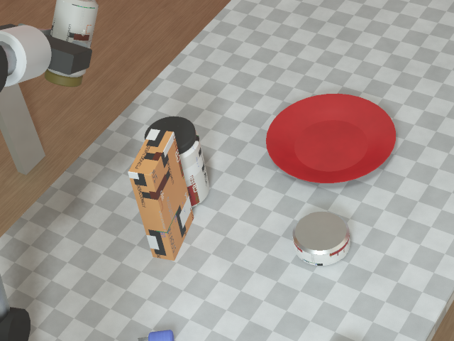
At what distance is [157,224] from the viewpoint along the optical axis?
1.370m

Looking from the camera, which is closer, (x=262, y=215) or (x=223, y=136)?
(x=262, y=215)

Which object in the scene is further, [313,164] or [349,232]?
[313,164]

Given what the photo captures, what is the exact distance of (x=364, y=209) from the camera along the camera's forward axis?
1.448 meters

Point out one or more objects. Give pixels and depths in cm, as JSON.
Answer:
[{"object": "box", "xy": [162, 194], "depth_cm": 133.8}]

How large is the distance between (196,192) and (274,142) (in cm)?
17.2

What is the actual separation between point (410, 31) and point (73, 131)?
5.024 feet

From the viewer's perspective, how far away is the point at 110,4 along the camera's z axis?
137.54 inches

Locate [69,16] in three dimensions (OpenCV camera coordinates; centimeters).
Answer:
(-22.4, -21.8, 131.7)

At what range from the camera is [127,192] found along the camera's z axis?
5.061 feet

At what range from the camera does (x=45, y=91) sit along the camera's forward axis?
10.425 feet

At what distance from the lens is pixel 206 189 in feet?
4.906

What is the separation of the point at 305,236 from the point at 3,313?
0.453m

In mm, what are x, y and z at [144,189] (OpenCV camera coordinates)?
(-118, 27, 1318)

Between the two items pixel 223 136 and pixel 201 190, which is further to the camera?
pixel 223 136

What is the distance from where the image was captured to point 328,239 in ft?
4.490

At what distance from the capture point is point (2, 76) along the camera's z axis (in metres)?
1.111
